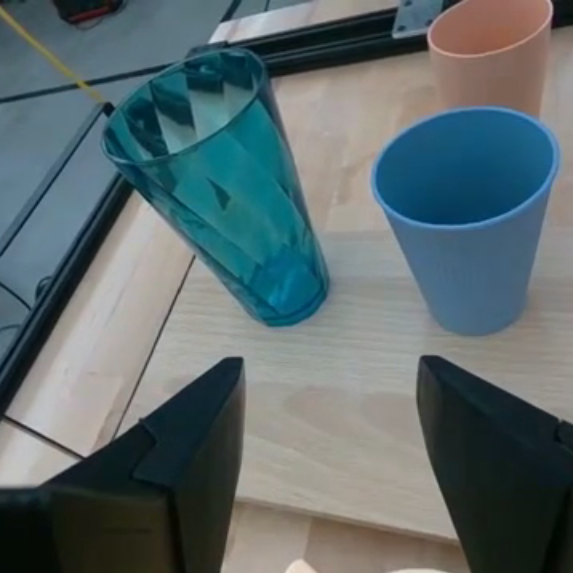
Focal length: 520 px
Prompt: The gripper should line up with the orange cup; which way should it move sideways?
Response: right

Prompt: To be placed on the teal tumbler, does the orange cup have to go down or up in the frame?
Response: down

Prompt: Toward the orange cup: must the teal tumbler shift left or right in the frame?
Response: right

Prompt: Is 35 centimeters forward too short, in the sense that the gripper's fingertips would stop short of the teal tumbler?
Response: no

